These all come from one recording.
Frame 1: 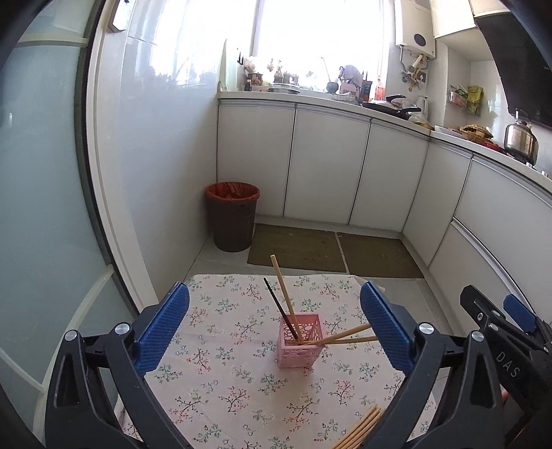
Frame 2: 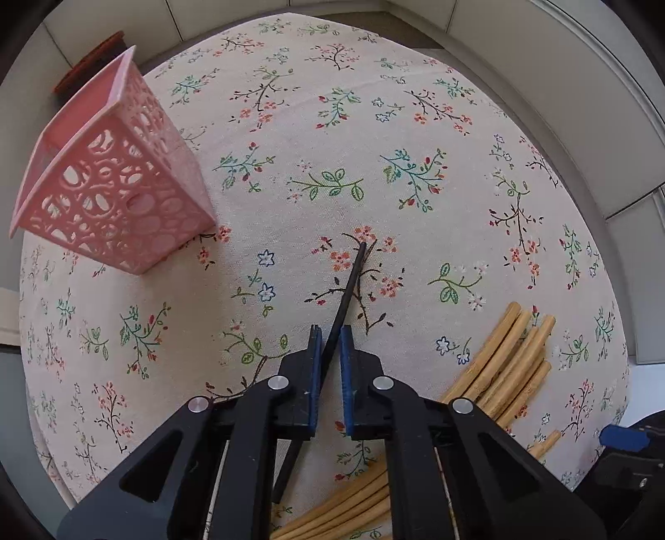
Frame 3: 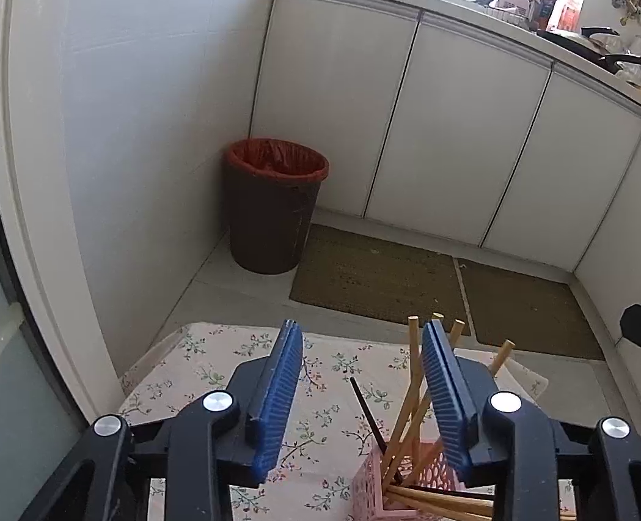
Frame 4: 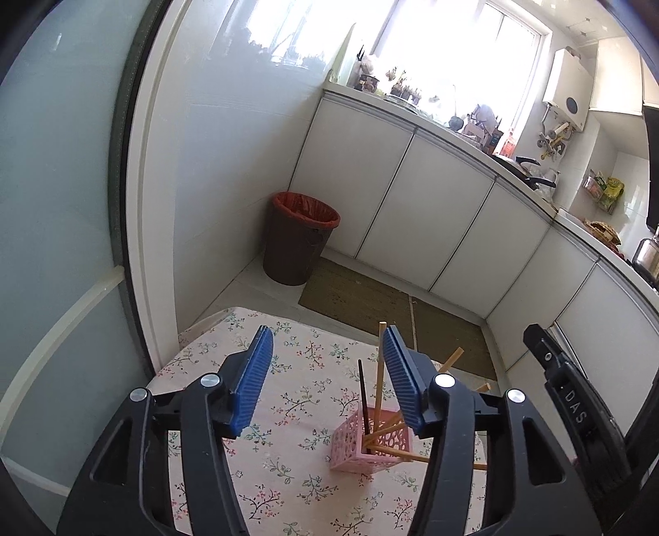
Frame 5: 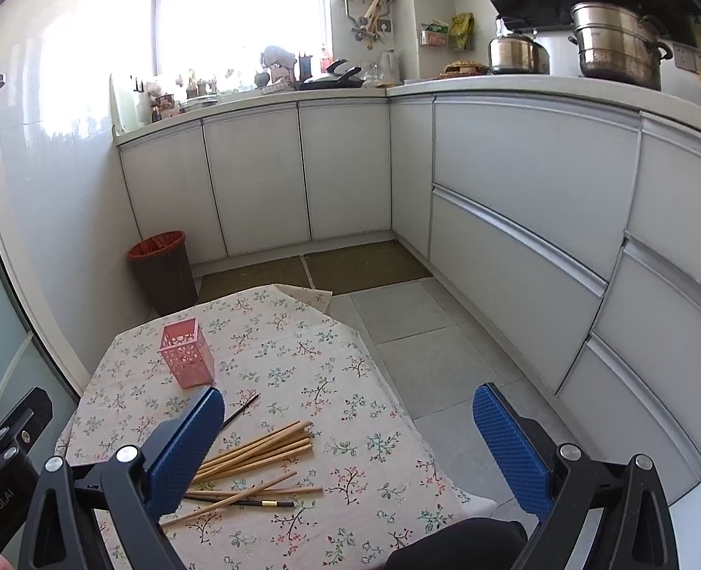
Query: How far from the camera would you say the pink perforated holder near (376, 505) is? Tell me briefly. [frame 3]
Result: 9.9in from the camera.
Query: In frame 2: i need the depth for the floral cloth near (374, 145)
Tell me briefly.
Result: Maybe 6.0in.
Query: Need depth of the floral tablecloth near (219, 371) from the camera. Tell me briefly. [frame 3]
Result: 17.5in from the camera.
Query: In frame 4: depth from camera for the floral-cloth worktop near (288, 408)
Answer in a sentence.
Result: It's 13.5in away.
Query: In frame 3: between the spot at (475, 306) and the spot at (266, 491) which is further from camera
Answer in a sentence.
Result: The more distant is the spot at (475, 306).
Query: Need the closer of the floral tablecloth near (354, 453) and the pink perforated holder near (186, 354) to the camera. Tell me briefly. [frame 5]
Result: Looks like the floral tablecloth.
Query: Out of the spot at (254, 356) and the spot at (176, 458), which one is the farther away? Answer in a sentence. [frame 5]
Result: The spot at (254, 356) is deeper.
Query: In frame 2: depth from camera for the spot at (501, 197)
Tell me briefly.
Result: Around 5.7in.
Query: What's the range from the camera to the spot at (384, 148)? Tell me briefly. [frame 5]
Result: Estimated at 51.0in.
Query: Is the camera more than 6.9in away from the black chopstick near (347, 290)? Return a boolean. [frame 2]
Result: False
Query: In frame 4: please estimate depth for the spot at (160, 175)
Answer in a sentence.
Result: I'd say 7.6in.
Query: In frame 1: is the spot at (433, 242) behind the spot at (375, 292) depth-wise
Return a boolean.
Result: True
